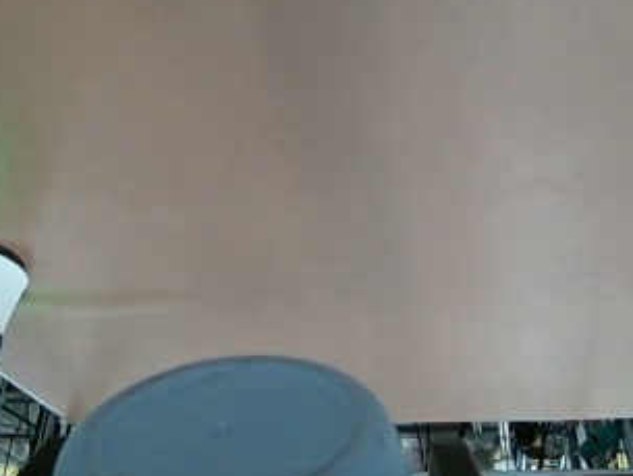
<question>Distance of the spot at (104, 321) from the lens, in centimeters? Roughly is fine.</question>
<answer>114</answer>
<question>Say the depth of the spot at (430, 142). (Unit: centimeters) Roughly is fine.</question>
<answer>75</answer>
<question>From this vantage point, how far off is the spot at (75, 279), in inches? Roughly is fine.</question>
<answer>40</answer>
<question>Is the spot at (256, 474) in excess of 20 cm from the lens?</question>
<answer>no</answer>
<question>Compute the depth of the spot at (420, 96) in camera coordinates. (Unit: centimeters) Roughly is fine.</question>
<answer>69</answer>
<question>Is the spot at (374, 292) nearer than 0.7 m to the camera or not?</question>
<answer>no</answer>
